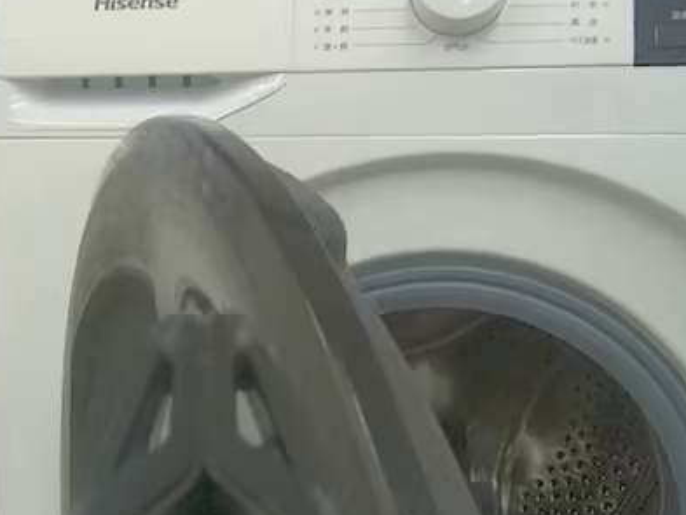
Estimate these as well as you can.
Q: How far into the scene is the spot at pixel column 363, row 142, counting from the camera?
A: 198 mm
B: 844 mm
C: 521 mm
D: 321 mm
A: C
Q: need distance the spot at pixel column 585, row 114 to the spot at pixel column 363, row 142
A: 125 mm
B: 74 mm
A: A
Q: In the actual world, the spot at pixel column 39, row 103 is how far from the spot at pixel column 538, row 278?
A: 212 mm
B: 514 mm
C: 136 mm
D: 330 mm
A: D
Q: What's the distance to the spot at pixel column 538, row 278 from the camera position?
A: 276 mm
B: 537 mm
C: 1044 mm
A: B
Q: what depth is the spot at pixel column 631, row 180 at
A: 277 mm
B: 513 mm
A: B
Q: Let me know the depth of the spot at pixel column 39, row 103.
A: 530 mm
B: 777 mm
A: A
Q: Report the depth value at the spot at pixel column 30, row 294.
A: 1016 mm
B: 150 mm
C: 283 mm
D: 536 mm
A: D
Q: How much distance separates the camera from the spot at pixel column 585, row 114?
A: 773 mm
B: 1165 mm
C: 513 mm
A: C
